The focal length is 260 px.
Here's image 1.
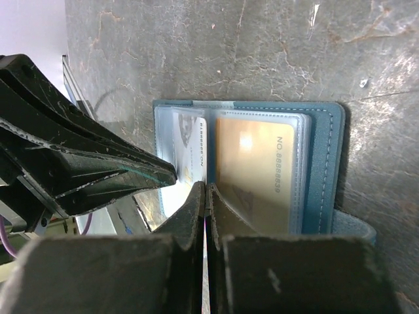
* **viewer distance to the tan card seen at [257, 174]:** 124 mm
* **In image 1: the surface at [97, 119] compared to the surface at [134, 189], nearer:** the surface at [134, 189]
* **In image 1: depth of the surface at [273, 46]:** 115 mm
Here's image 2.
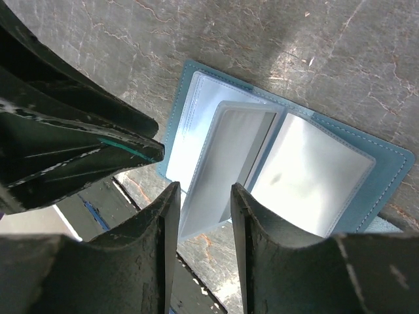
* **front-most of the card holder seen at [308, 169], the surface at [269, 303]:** the surface at [269, 303]
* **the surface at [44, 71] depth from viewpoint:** 126 mm
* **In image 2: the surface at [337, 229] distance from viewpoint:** 161 mm
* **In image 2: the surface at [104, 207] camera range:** 294 mm
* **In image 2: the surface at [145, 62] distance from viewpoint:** 220 mm
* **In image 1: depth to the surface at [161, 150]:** 202 mm
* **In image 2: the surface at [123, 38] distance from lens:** 227 mm
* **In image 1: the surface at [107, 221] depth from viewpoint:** 455 mm
